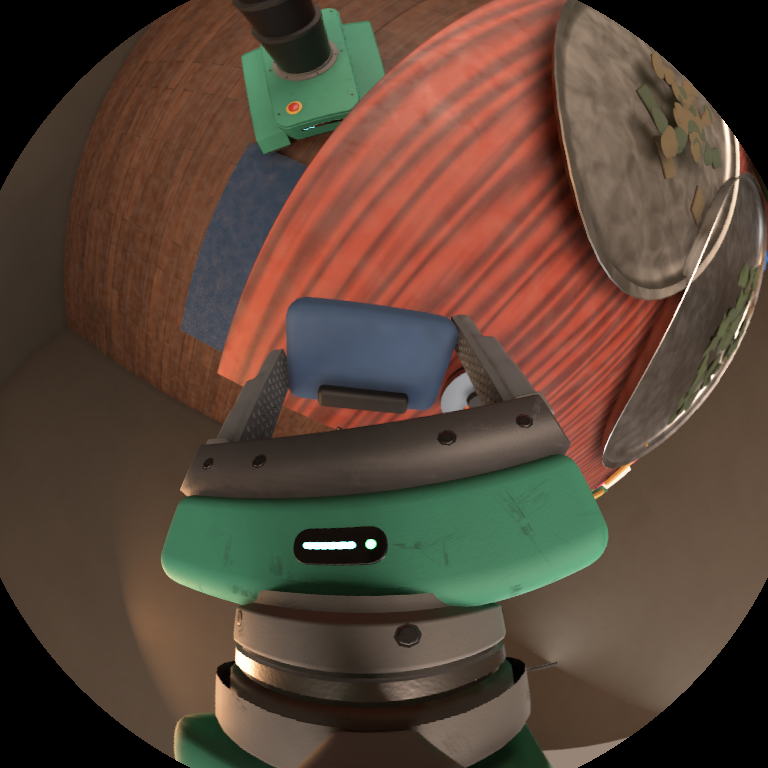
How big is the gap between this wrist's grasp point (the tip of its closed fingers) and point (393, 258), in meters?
0.171

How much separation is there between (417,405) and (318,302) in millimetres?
80

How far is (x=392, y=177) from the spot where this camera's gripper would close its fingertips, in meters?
0.205

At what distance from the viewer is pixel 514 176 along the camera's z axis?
8.05 inches

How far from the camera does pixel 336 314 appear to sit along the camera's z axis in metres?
0.117

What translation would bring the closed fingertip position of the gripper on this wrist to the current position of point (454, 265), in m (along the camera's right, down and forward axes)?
(0.093, -0.117, 0.126)

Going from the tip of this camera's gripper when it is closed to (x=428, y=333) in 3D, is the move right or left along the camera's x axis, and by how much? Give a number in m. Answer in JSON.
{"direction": "right", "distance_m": 0.032}

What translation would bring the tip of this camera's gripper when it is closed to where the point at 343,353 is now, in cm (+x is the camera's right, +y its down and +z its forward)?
(-1.0, 0.8, -2.3)

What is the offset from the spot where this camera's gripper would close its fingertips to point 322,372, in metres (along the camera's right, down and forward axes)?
(-0.023, 0.017, -0.016)

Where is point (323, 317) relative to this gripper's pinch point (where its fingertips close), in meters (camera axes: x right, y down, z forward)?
(-0.019, -0.008, -0.034)

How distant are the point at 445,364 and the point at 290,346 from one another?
8.2 cm

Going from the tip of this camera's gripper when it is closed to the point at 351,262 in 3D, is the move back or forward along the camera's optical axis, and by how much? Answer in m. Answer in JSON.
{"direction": "forward", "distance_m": 0.120}

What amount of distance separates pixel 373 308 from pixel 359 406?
5.2 centimetres

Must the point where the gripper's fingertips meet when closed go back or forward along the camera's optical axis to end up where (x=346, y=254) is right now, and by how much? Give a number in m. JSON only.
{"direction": "forward", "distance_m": 0.114}

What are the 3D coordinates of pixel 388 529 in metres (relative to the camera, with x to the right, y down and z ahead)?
(0.001, 0.028, 0.044)

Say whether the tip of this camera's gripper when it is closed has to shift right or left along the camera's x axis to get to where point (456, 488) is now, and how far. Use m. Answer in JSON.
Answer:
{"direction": "right", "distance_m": 0.025}

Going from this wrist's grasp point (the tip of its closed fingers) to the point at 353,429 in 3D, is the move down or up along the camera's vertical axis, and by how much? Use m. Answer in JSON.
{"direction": "down", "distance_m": 0.035}

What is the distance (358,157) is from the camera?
0.644ft

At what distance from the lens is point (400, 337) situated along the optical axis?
0.407 ft

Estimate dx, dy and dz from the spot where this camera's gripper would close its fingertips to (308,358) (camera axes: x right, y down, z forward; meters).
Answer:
(-0.029, 0.010, -0.022)
